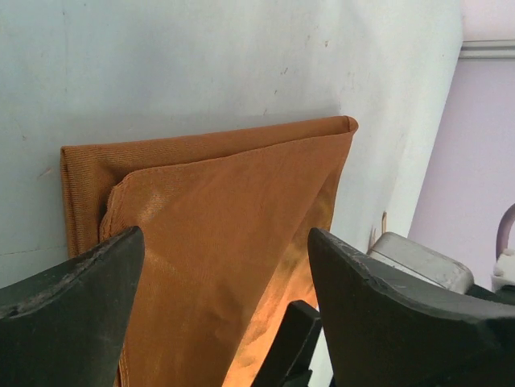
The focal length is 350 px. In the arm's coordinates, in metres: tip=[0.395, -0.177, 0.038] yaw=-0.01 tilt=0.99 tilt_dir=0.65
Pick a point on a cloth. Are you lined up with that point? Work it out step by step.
Cloth: pixel (224, 193)
Spot straight below the gripper: (175, 219)
Gap right in the image ≈ 0.035 m
Gap up in the image ≈ 0.003 m
Image right, in the arm's axes = (cos(yaw), sin(yaw)) = (cos(-0.01), sin(-0.01)) = (1.000, -0.010)
Image up, in the arm's axes = (-sin(yaw), cos(yaw)) = (0.010, 1.000)
Move = gap right * image right + gap up * image up = 0.035 * (1.000, -0.010) + 0.003 * (0.010, 1.000) = (0.035, 0.003) m
New position = tip + move = (0.395, -0.177) + (0.035, 0.003) = (0.430, -0.174) m
Length of the move = sqrt(0.035^2 + 0.003^2) = 0.035 m
Lined up (within 0.02 m)? 0.035 >= 0.02, so no
